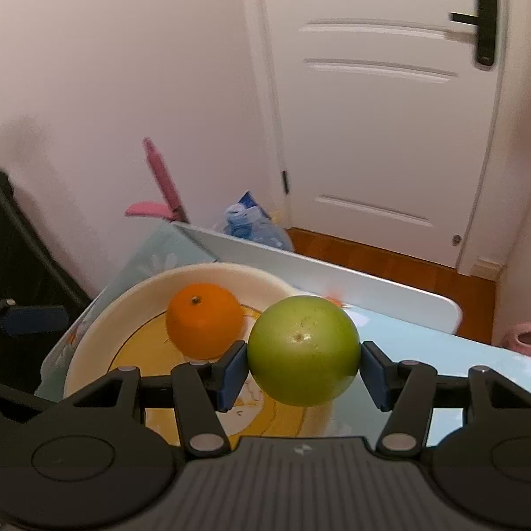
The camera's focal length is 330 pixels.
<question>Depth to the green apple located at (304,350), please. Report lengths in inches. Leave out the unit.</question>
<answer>4.5</answer>
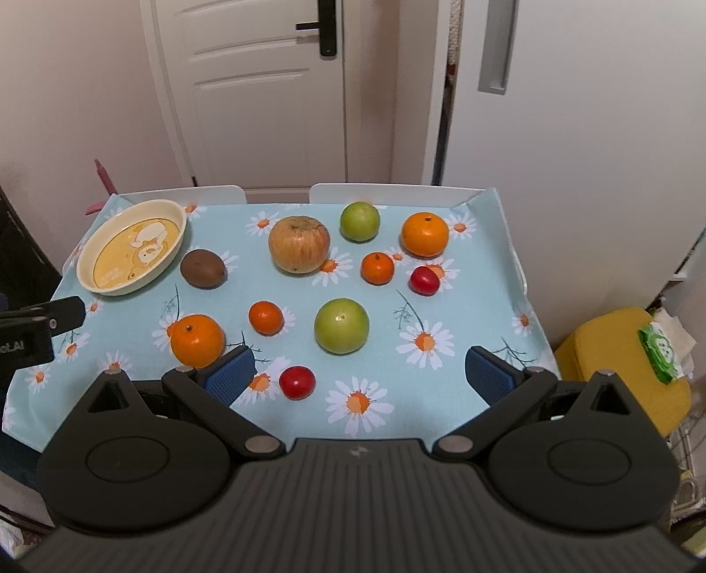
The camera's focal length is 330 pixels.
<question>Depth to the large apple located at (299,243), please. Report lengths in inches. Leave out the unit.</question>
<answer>14.0</answer>
